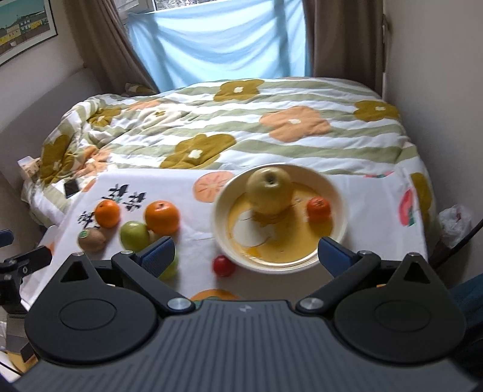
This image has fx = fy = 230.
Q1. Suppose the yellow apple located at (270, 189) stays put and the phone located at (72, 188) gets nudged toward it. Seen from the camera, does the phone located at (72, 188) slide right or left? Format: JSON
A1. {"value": "right"}

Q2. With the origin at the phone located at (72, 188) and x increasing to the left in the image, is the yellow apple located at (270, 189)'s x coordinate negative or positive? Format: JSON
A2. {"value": "negative"}

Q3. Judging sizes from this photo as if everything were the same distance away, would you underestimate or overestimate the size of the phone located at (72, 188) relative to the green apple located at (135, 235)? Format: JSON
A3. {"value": "underestimate"}

